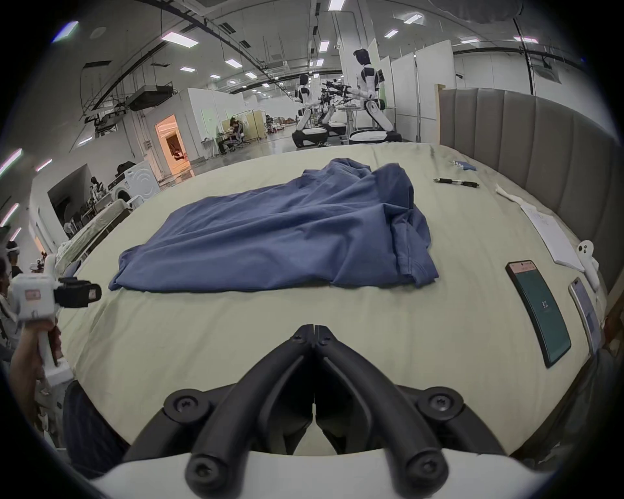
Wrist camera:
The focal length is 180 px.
I'd like to know which is nearer the camera: the surface at (204, 221) or the surface at (180, 112). Use a full sentence. -> Of the surface at (180, 112) and the surface at (204, 221), the one nearer the lens is the surface at (204, 221).
Estimate the distance from the camera to the surface at (234, 281). Use a full sentence. -> Relative to the camera, the surface at (234, 281) sits at a depth of 8.8in.
Given the surface at (433, 128) and the surface at (384, 257), return the one closer to the camera. Use a full sentence. -> When the surface at (433, 128) and the surface at (384, 257) are compared by distance to the camera, the closer is the surface at (384, 257).
Going by depth from the camera, is the surface at (160, 199) the nearer one relative to the surface at (360, 172)? -> No
How far is the surface at (234, 281) from the surface at (160, 199)? Use a full sentence. -> The distance of the surface at (234, 281) from the surface at (160, 199) is about 37.8in.
